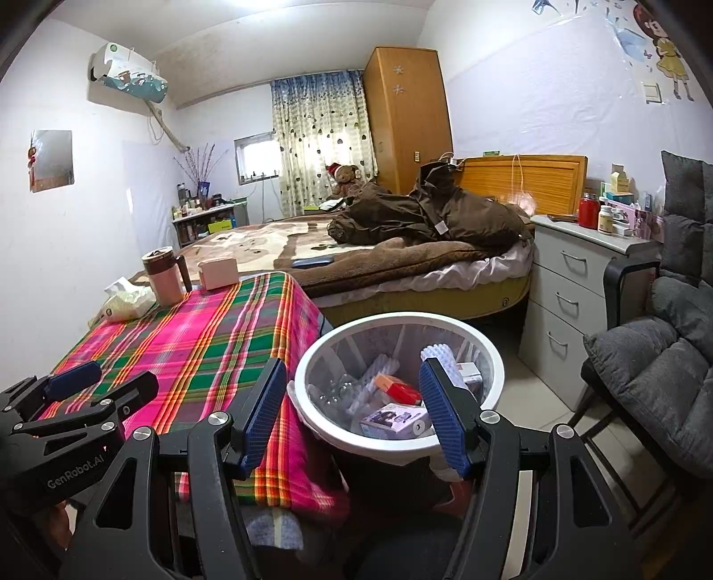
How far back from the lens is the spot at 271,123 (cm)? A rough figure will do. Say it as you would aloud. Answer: two hundred forty centimetres
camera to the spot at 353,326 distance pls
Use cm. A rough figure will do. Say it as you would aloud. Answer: thirty-nine centimetres
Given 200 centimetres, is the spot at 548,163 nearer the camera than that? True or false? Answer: true
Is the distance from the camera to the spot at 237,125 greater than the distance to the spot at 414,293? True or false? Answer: true
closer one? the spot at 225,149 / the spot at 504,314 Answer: the spot at 504,314
